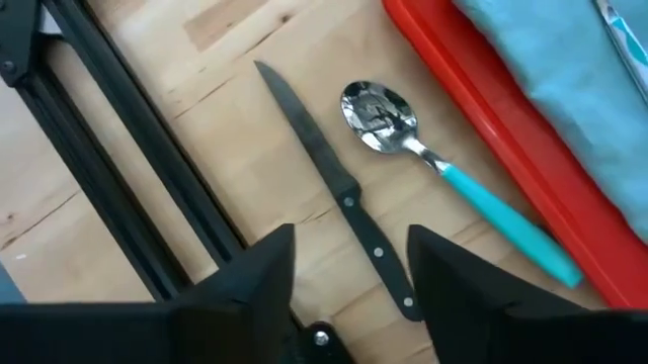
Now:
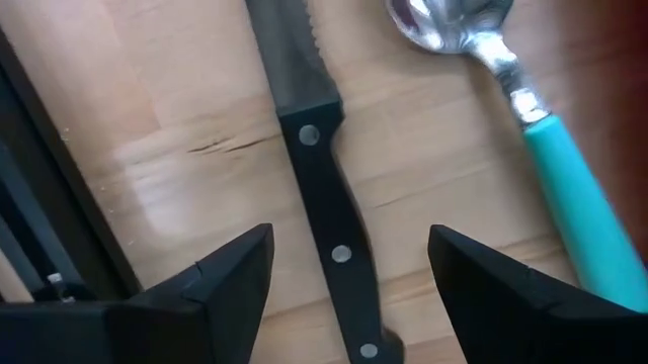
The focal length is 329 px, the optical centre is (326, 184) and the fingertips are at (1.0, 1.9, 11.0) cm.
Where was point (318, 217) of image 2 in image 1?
[363, 238]
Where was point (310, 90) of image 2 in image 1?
[343, 181]
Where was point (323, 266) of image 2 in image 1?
[373, 263]
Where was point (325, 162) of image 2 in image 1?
[359, 211]
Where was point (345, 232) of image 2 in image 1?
[378, 241]
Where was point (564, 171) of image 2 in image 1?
[466, 187]
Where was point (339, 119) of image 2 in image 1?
[360, 191]
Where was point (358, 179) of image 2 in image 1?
[377, 216]
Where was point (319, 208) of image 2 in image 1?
[362, 233]
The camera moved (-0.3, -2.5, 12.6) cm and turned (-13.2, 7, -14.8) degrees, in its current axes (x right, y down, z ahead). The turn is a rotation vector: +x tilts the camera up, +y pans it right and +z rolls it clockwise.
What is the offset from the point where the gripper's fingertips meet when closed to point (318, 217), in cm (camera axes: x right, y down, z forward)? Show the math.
Same point in image 1: (363, 238)
Lens distortion: small
Without the rotation = (363, 238) rotated by (13.2, -7, 14.8) degrees = (318, 165)
Disparity in y = 165 − 217 = -52 px
Pixels from centre = 165 − 184 = -19 px
Depth = (focal length × move down − pixels from centre × move ahead) / disparity = (329 × (-2.5) − (-19) × 12.6) / (-52) = (-822.5 − (-239.4)) / (-52) = -583.1 / (-52) = 11.2 cm
Right of the camera = (x − centre x) × depth / focal length = (318 − 326) × 11.2 / 329 = -0.3 cm
Down from the camera = (y − centre y) × depth / focal length = (217 − 184) × 11.2 / 329 = 1.1 cm
From the fingertips = (right, down, depth) − fingertips = (-0.3, 1.1, 11.2) − (1.0, 1.9, 11.0) = (-1.3, -0.8, 0.2) cm
Between the fingers? yes
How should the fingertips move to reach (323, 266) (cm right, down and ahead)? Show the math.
Same point in image 1: (373, 263)
Lens distortion: small
Without the rotation = (373, 263) rotated by (13.2, -7, 14.8) degrees = (321, 190)
Disparity in y = 190 − 266 = -76 px
Pixels from centre = 190 − 184 = 6 px
Depth = (focal length × move down − pixels from centre × move ahead) / disparity = (329 × (-2.5) − 6 × 12.6) / (-76) = (-822.5 − 75.6) / (-76) = -898.1 / (-76) = 11.8 cm
Right of the camera = (x − centre x) × depth / focal length = (323 − 326) × 11.8 / 329 = -0.1 cm
Down from the camera = (y − centre y) × depth / focal length = (266 − 184) × 11.8 / 329 = 2.9 cm
From the fingertips = (right, down, depth) − fingertips = (-0.1, 2.9, 11.8) − (1.0, 1.9, 11.0) = (-1.1, 1.0, 0.8) cm
Between the fingers? maybe
